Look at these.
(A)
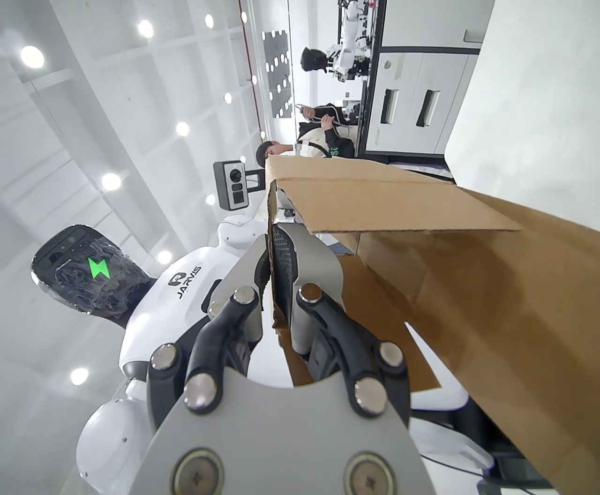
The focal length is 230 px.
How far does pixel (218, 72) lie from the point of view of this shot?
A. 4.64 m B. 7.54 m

A

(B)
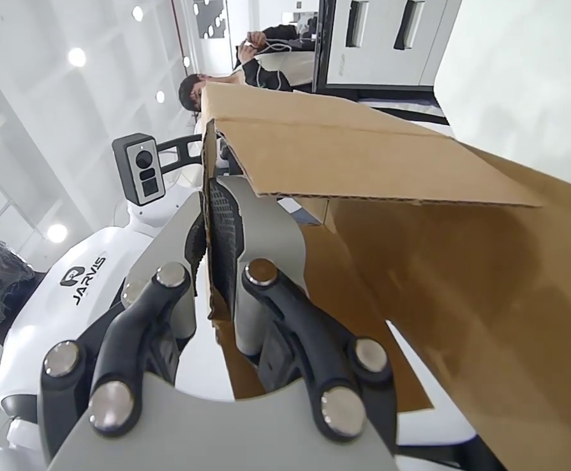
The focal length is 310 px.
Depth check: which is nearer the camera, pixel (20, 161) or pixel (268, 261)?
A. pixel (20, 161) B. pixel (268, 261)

B

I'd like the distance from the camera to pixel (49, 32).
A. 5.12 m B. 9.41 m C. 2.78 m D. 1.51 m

C

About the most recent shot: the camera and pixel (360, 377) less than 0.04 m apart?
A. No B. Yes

A

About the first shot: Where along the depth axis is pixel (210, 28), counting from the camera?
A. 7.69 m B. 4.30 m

B

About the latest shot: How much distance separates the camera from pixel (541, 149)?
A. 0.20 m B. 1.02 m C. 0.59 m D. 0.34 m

D

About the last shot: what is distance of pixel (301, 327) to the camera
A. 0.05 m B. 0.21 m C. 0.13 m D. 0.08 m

D

